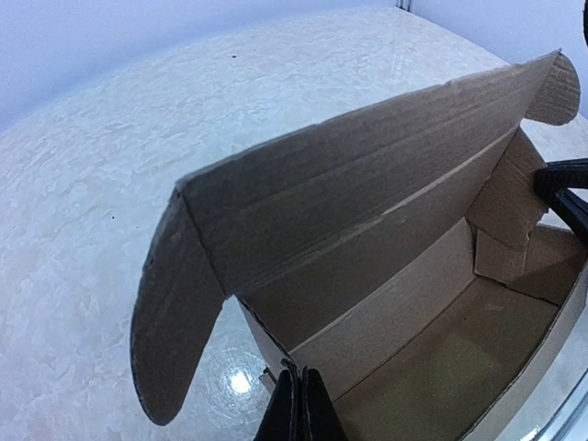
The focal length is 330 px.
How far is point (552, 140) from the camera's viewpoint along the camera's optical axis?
327 millimetres

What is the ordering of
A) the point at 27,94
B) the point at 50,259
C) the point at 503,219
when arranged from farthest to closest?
the point at 27,94 > the point at 50,259 > the point at 503,219

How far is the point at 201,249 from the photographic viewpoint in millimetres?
72

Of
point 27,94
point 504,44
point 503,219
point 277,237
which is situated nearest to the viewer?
point 277,237

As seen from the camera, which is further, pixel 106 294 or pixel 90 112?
pixel 90 112

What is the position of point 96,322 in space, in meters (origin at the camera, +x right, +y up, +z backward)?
(-0.154, -0.078, -0.211)

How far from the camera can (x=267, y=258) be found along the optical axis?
95 millimetres

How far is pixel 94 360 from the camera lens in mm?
192

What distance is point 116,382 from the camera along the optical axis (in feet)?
0.602

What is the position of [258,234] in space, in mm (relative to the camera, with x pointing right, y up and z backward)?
(-9, -3, -83)

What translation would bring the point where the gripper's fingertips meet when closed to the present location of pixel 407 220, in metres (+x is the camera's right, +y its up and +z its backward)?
(0.050, 0.051, -0.049)

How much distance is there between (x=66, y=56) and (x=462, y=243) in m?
0.659

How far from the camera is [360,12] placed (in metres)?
0.604

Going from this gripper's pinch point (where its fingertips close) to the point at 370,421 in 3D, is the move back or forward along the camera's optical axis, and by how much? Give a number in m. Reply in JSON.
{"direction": "forward", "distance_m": 0.068}

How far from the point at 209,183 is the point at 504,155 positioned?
0.177m

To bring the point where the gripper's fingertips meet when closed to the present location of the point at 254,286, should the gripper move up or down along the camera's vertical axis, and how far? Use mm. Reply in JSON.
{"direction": "up", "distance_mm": 30}

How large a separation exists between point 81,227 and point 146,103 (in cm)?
21.1

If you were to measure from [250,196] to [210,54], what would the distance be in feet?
1.659

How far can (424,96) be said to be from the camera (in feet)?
0.275

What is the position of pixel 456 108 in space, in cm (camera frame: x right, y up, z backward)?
(5.6, 3.9, -9.8)

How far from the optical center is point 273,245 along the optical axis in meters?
0.091

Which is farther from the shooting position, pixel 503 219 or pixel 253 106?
pixel 253 106

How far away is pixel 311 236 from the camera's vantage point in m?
0.101

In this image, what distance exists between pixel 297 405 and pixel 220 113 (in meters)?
0.350

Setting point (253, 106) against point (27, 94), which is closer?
point (253, 106)

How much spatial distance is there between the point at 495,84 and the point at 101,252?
0.301 m

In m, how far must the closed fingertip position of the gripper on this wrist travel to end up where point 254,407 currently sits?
0.108
